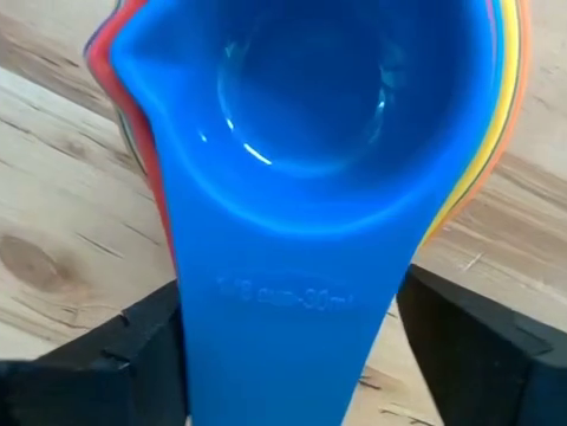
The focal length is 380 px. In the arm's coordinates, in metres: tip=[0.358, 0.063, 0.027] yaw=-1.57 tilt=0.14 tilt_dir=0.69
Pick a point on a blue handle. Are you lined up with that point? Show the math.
Blue handle: pixel (289, 295)
Where the gripper would land: (310, 279)
Offset right in the picture ≈ -0.004 m
Offset up in the picture ≈ 0.012 m (as if seen from straight overhead; perspective puts the point's pixel below the landing spot)
Picture right, in the arm's axes = (cos(yaw), sin(yaw)) = (cos(-1.57), sin(-1.57)) = (0.001, -1.000)
Picture up, in the arm's axes = (-sin(yaw), cos(yaw)) = (1.000, 0.001)
Move = offset right × picture right + offset up × picture up = -0.004 × (0.001, -1.000) + 0.012 × (1.000, 0.001) = (0.012, 0.004) m
Target = tip + move = (0.358, 0.063) + (0.012, 0.004) = (0.370, 0.067) m
Distance to move = √(0.012² + 0.004²) = 0.013 m
Lined up (within 0.02 m)? 0.013 < 0.02, so yes
